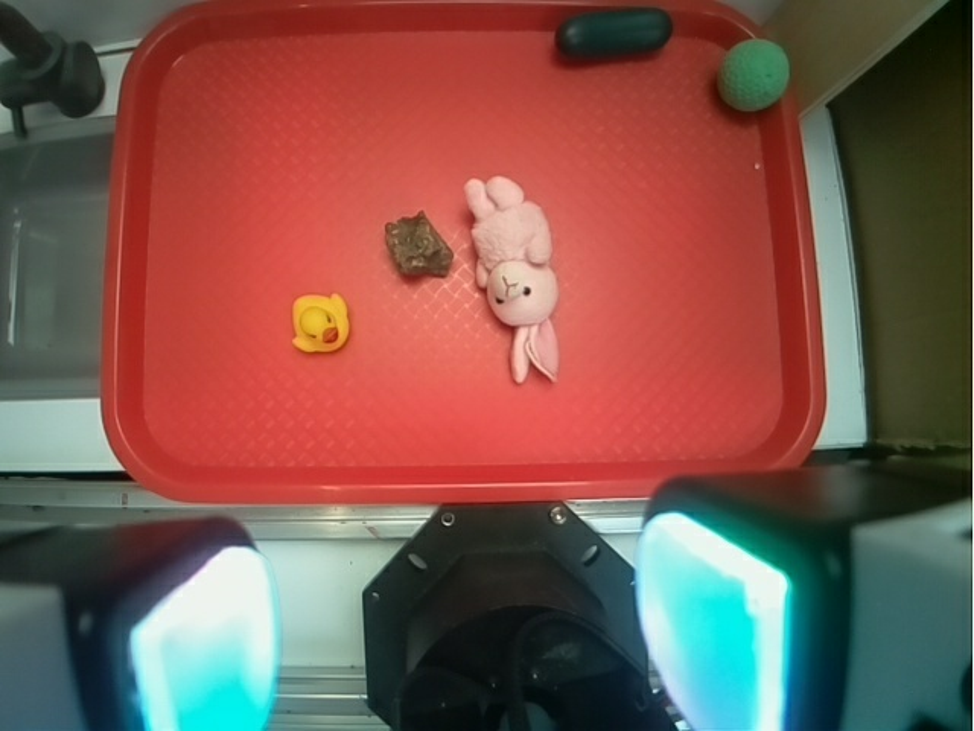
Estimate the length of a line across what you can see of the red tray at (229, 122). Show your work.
True size ≈ 40.9 cm
Opposite edges: (108, 252), (813, 252)
Size in pixels = 813 − 108 = 705 px
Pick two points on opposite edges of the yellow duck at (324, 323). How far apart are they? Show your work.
True size ≈ 3.1 cm
Opposite edges: (292, 323), (349, 323)
Size in pixels = 349 − 292 = 57 px
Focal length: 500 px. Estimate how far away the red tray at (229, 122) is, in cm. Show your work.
Distance from the camera = focal length × true size ÷ size in pixels = 500 × 40.9 ÷ 705 = 29.0 cm
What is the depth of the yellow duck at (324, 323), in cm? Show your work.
Distance from the camera = focal length × true size ÷ size in pixels = 500 × 3.1 ÷ 57 = 27.2 cm
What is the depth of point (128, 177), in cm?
27.7
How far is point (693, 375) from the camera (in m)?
0.293
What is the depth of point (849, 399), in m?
0.304
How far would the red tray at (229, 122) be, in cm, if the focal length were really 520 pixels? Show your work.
Distance from the camera = focal length × true size ÷ size in pixels = 520 × 40.9 ÷ 705 = 30.2 cm
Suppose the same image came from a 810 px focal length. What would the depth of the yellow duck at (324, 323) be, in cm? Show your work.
Distance from the camera = focal length × true size ÷ size in pixels = 810 × 3.1 ÷ 57 = 44.1 cm
